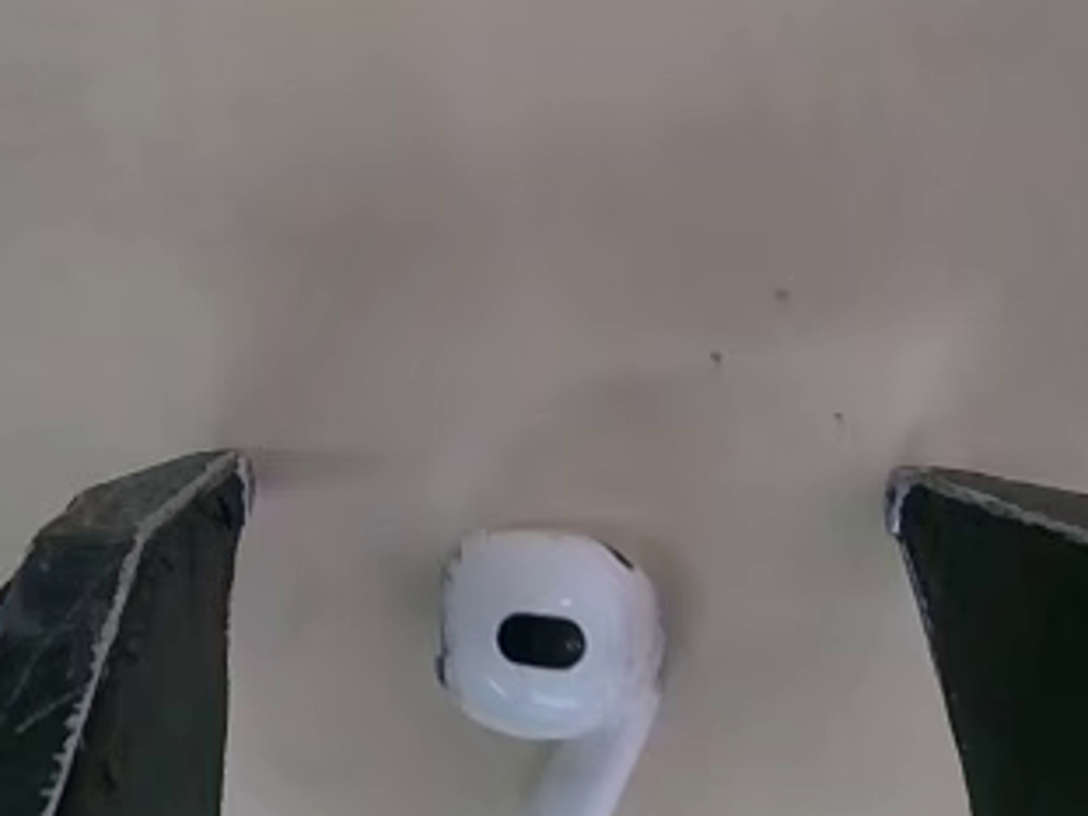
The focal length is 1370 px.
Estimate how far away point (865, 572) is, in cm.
10.8
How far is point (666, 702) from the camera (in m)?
0.113
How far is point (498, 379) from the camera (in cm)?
10.4
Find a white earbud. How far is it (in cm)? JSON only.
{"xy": [547, 684], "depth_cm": 10.2}
